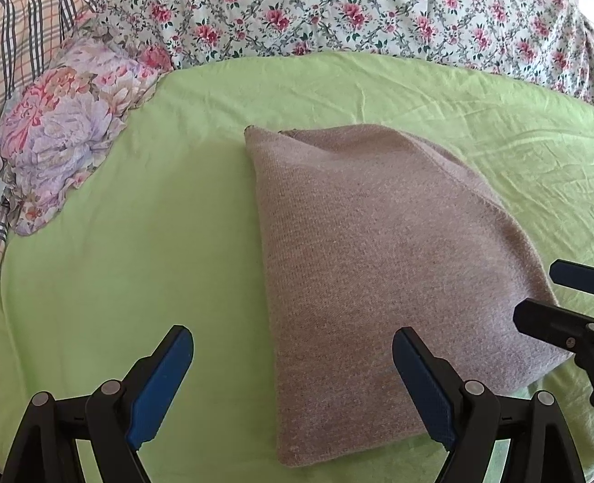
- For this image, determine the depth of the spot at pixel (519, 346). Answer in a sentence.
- Along the camera's viewing axis, the spot at pixel (519, 346) is 142 mm out.
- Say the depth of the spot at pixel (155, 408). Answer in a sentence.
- The picture puts the spot at pixel (155, 408) at a depth of 70 mm.
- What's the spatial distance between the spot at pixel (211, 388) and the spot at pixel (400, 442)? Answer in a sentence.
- From the spot at pixel (211, 388) to the spot at pixel (400, 442) it is 130 mm.
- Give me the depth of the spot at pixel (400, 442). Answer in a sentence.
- The spot at pixel (400, 442) lies at roughly 136 mm from the camera.
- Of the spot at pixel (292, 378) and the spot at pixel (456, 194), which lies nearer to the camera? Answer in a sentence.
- Between the spot at pixel (292, 378) and the spot at pixel (456, 194), the one more in the foreground is the spot at pixel (292, 378).
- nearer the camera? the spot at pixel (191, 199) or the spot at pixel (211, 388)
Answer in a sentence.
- Of the spot at pixel (191, 199) and the spot at pixel (211, 388), the camera is closer to the spot at pixel (211, 388).
